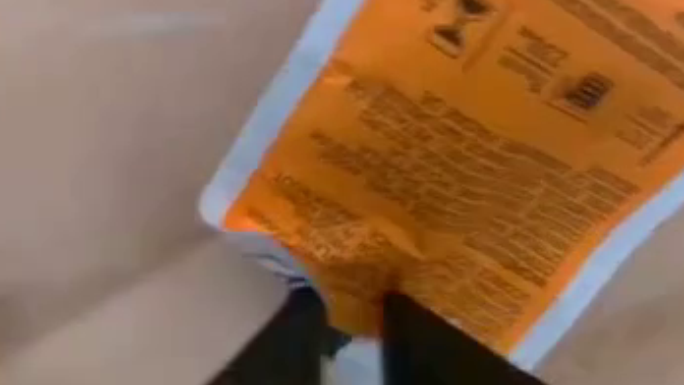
What is the depth value of the spot at (36,73) in centimeters? Digits only. -> 10.6
From the camera's point of view, is the spot at (470,201) more than 20 centimetres away? Yes or no? -> no
is the spot at (234,248) behind the spot at (423,330) depth-wise
Yes or no? -> yes
How far away does the spot at (441,97) sit from the point where this was shot in centimeters? Digits only. -> 9.6
Please report the distance between the lens and the spot at (604,252). Report lengths in centimeters. Digits only. -> 10.6
